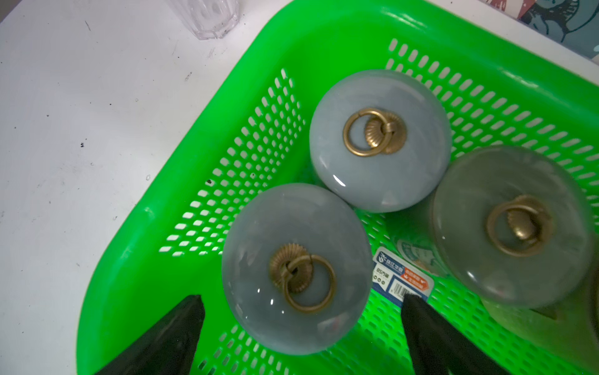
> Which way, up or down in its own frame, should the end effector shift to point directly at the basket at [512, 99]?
Up.
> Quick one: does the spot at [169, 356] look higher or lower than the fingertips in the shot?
Lower.
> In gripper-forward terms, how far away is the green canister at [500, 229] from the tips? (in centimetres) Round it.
2 centimetres.
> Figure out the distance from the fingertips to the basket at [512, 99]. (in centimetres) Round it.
16 centimetres.
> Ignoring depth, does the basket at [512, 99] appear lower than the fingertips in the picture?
No.
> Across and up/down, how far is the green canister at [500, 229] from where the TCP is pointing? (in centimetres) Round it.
Right: 10 centimetres; up: 2 centimetres.
